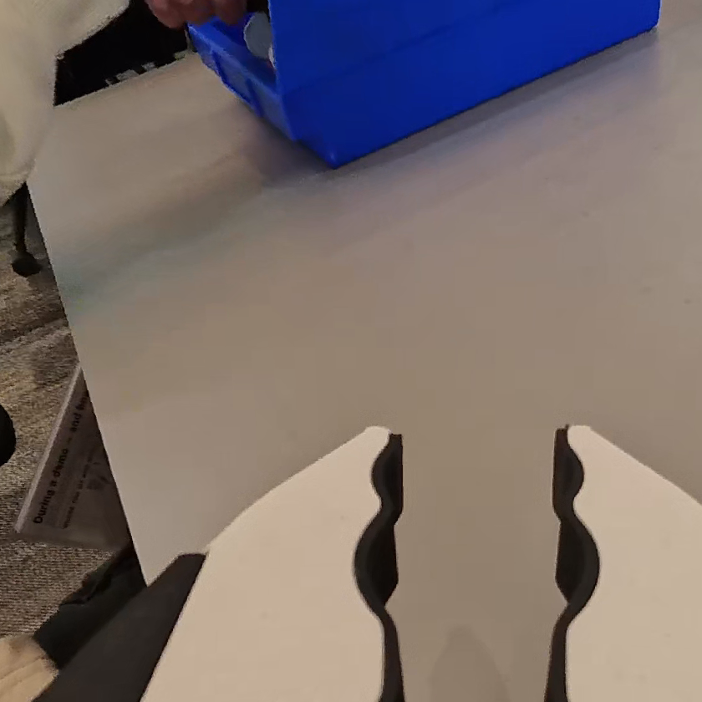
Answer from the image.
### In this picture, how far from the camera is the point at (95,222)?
About 502 millimeters from the camera.

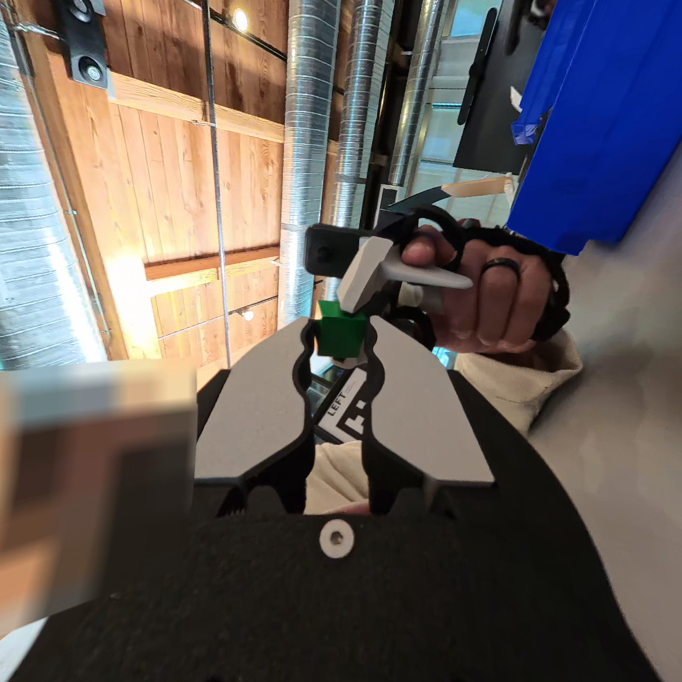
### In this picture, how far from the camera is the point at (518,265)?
About 176 millimeters from the camera.

